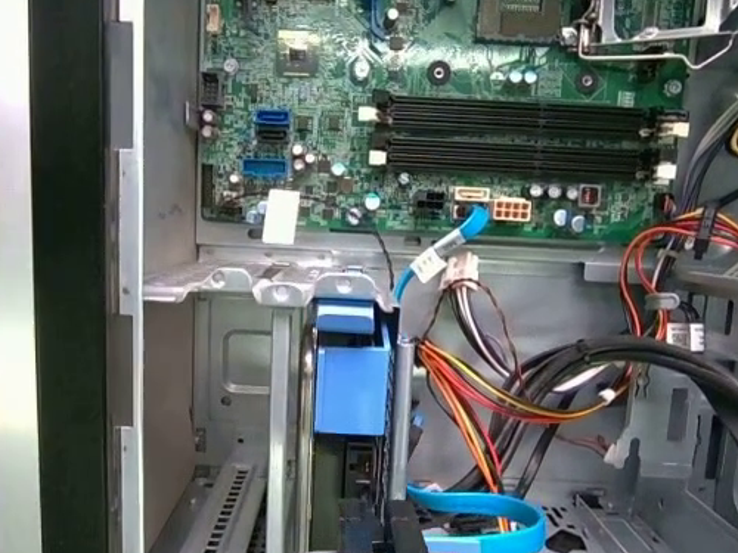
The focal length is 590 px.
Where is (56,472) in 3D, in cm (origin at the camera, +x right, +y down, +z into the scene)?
(-8.7, 5.5, 15.6)

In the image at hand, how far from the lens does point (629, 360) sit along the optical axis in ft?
0.884

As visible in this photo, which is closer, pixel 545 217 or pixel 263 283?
pixel 263 283

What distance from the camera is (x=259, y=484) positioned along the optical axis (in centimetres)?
30.0

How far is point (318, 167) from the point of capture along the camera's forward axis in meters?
0.307

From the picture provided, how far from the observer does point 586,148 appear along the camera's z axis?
308 millimetres

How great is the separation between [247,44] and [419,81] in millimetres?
91

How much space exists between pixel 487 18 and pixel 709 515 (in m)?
0.263

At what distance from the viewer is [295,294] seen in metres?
0.169

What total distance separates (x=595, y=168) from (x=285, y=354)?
210 mm

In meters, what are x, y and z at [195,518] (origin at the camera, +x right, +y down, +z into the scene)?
(-0.083, 0.115, 0.269)

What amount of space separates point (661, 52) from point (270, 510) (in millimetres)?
282

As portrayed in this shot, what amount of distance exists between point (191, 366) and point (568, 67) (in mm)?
257

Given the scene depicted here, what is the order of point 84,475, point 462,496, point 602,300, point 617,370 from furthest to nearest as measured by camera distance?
point 602,300
point 617,370
point 462,496
point 84,475

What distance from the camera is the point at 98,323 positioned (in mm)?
153

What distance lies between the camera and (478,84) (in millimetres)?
308

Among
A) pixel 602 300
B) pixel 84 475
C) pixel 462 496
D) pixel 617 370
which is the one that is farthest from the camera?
pixel 602 300

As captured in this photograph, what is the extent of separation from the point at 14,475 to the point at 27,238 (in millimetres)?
147

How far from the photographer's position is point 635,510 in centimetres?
33.6

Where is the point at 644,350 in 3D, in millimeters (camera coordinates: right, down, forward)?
(122, 33, 264)

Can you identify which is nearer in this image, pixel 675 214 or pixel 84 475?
pixel 84 475

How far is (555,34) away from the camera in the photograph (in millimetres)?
306

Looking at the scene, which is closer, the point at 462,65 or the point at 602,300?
the point at 462,65
